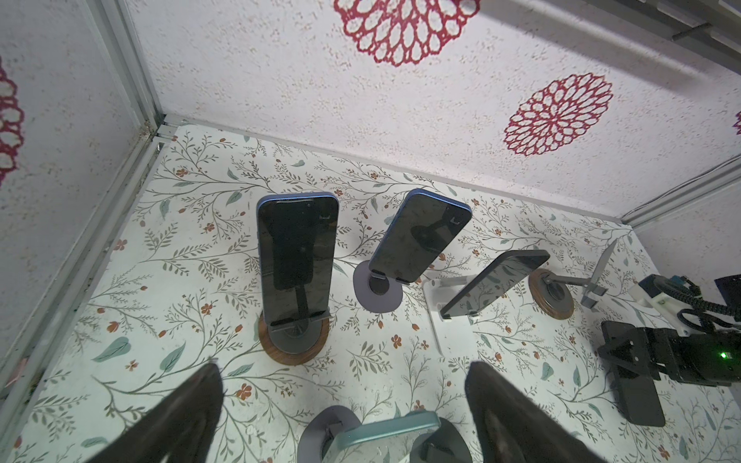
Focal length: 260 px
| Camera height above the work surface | 0.370 m |
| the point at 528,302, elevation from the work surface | 0.000 m |
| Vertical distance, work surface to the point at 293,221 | 0.178 m |
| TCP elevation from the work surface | 0.267 m |
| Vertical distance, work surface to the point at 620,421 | 0.000 m |
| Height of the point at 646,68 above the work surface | 0.274 m |
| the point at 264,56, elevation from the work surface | 0.127 m |
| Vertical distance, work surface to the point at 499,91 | 0.180 m |
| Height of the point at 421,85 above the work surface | 0.152 m |
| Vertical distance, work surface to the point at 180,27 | 0.134 m |
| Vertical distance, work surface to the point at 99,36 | 0.113 m |
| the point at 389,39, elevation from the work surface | 0.201 m |
